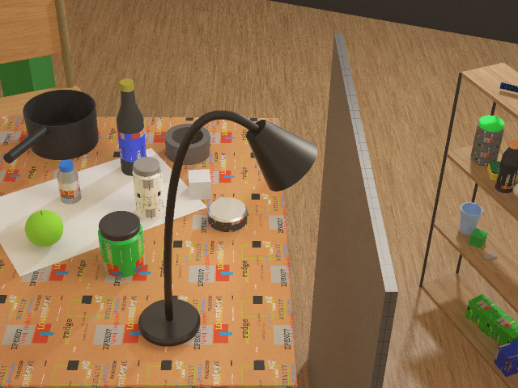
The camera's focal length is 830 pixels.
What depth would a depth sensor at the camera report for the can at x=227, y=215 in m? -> 1.74m
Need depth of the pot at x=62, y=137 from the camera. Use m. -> 1.92m
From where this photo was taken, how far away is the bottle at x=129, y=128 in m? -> 1.83m
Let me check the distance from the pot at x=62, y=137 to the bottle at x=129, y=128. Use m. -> 0.19m
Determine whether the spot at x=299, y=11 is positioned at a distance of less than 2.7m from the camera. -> no
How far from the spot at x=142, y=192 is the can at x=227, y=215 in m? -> 0.18m
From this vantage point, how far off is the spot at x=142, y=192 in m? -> 1.73m
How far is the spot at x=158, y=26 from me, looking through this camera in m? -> 4.61m
